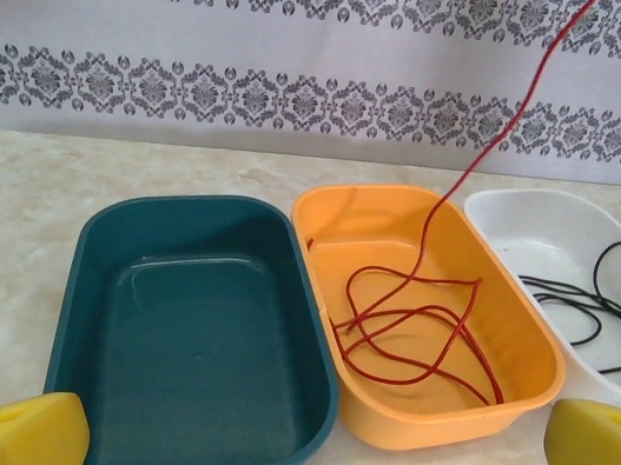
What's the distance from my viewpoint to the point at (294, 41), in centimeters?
52.4 cm.
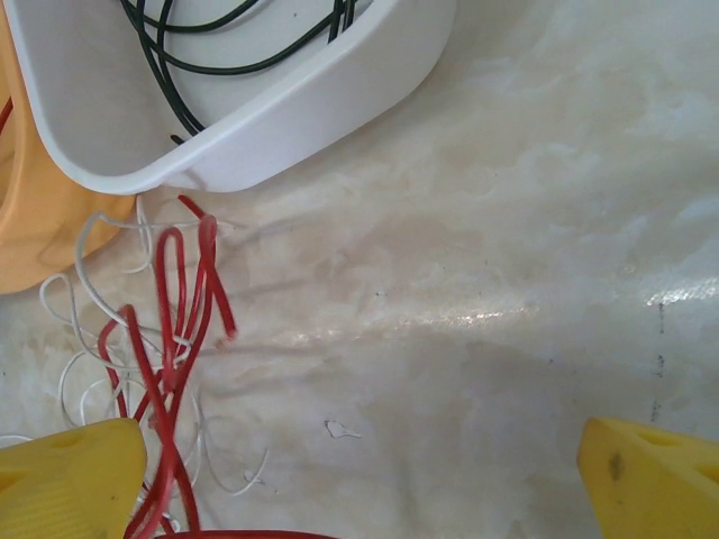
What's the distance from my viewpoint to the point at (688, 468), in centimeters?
6.9 cm.
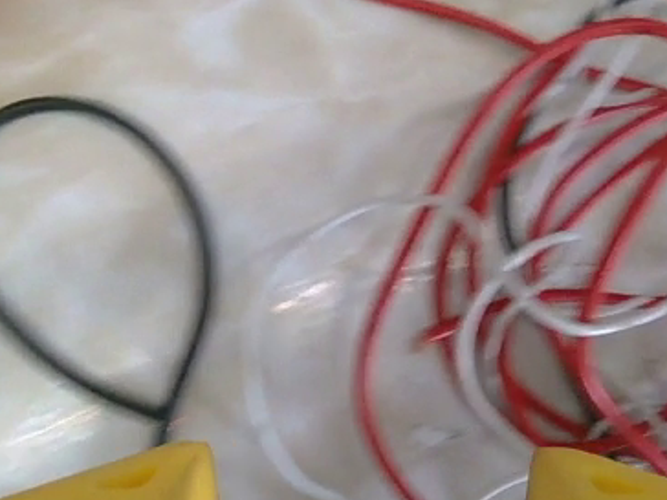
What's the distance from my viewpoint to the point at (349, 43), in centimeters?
17.4 cm.
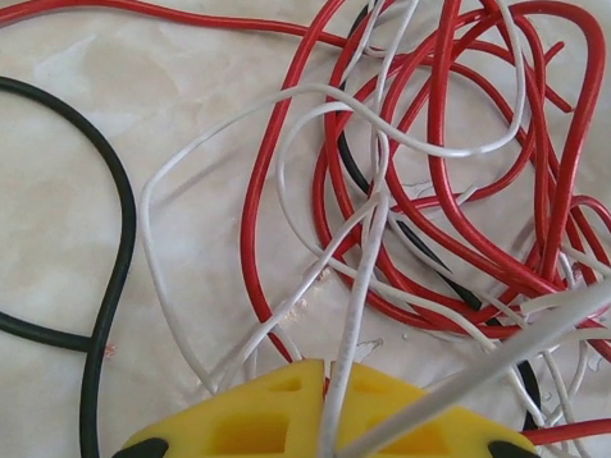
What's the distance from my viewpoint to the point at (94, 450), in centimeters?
10.3 cm.
